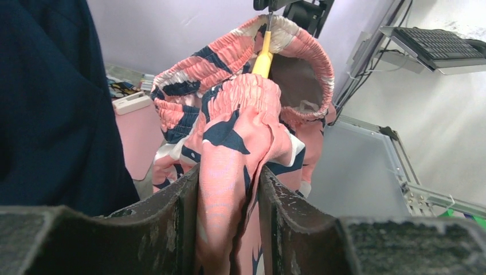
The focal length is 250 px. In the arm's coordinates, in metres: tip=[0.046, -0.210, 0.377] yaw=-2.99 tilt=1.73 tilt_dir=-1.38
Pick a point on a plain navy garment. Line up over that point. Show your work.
Plain navy garment: pixel (63, 168)
Spot straight below the gripper: below the picture
Gap right in the picture ≈ -0.186 m
Gap up in the picture ≈ 0.102 m
Picture right, in the arm's axes = (cos(yaw), sin(yaw)) = (cos(-2.99), sin(-2.99)) = (-0.989, -0.151)
Picture up, in the arm's axes = (-sin(yaw), cos(yaw)) = (0.151, -0.989)
Move = gap right * picture right + gap up * picture up = -0.186 * (-0.989, -0.151) + 0.102 * (0.151, -0.989) = (0.199, -0.073) m
New position = tip + move = (0.046, -0.210) + (0.199, -0.073) = (0.245, -0.283) m
Distance to move = sqrt(0.199^2 + (-0.073)^2) = 0.212 m
Lined up before the move (within 0.02 m)? 0.212 >= 0.02, so no
